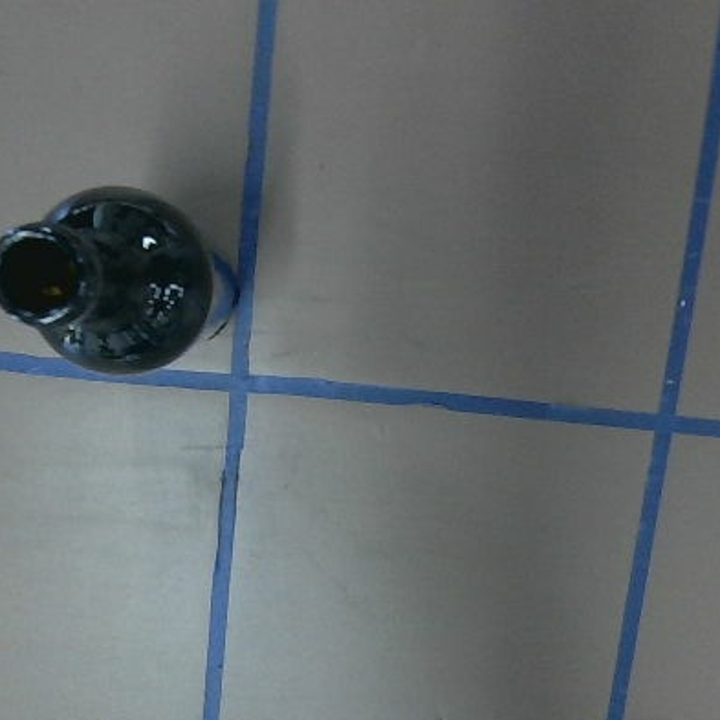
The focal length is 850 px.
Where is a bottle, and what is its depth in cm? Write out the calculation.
Position in the image: (118, 283)
Endpoints: (61, 203), (163, 365)
Apparent span = sqrt((163 - 61)^2 + (365 - 203)^2) = 191 px
Actual span ≈ 7.0 cm
Distance from the camera = focal length * actual span / apparent span = 850 * 7.0 / 191 = 31.2 cm
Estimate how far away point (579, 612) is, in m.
0.497
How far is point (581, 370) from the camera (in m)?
0.473
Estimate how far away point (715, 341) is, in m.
0.469
